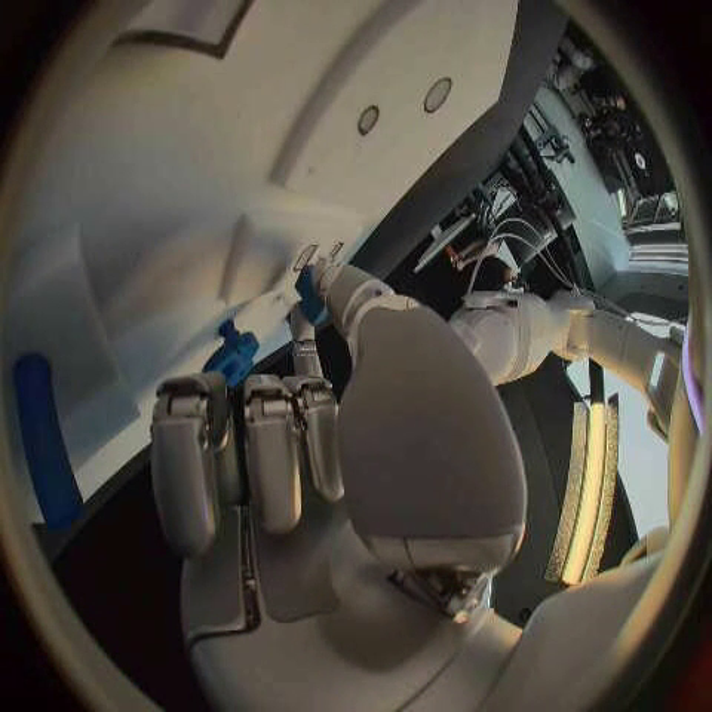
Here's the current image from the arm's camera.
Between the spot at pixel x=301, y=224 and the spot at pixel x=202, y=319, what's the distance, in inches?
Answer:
About 3.0 in
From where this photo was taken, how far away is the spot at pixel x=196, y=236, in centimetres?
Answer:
About 6.1 cm
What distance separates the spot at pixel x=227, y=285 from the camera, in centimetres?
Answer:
About 9.5 cm
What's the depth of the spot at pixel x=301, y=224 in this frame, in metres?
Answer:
About 0.104 m
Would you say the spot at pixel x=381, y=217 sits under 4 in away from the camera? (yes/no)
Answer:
No
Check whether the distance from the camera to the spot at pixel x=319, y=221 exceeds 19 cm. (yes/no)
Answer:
No
